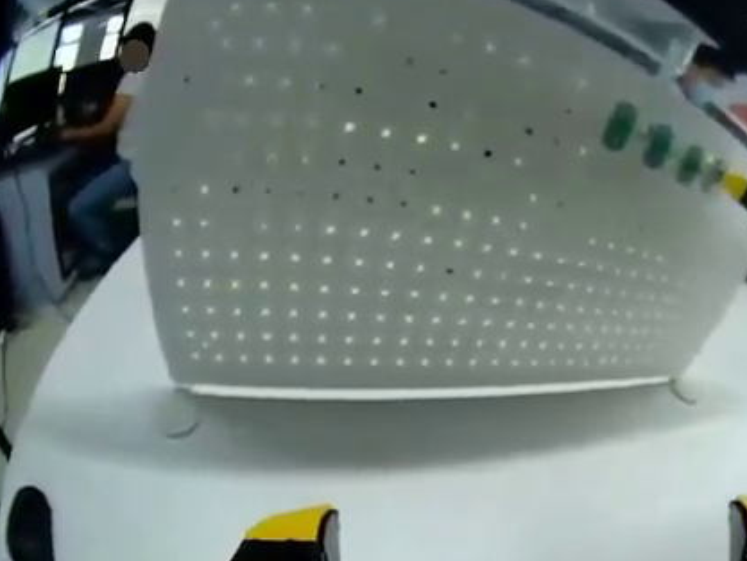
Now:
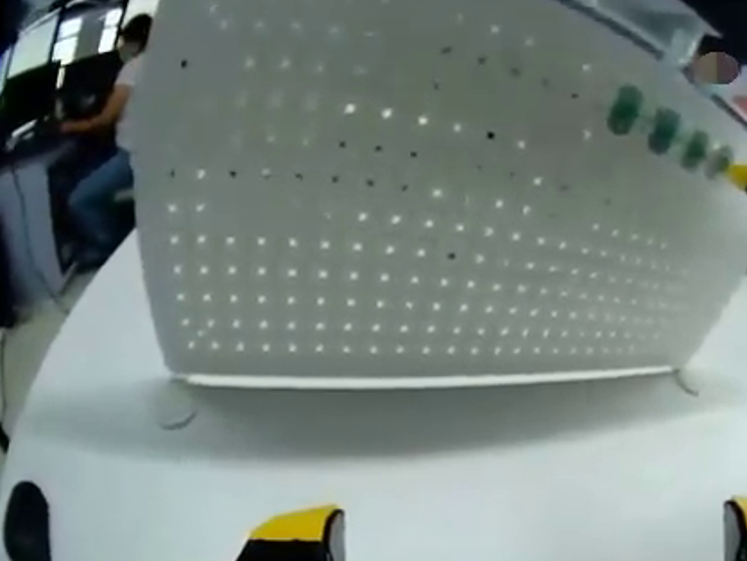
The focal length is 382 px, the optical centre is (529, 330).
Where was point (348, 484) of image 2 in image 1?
[346, 492]
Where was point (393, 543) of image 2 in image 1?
[393, 551]
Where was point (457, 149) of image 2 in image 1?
[455, 167]
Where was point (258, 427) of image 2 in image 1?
[261, 437]
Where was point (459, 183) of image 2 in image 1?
[457, 200]
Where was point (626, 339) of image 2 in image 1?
[622, 350]
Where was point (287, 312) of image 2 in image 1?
[289, 325]
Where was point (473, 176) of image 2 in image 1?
[471, 193]
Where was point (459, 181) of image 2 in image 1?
[457, 198]
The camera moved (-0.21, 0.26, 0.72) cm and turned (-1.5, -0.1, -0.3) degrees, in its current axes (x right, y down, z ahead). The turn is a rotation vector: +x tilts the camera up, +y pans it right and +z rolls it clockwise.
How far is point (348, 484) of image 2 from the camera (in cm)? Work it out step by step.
In image 1: (346, 492)
Lens distortion: too large to triangulate
Depth by eye ≈ 26.8 cm
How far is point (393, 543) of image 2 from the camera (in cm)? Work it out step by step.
In image 1: (393, 551)
Lens distortion: too large to triangulate
Depth by eye ≈ 24.5 cm
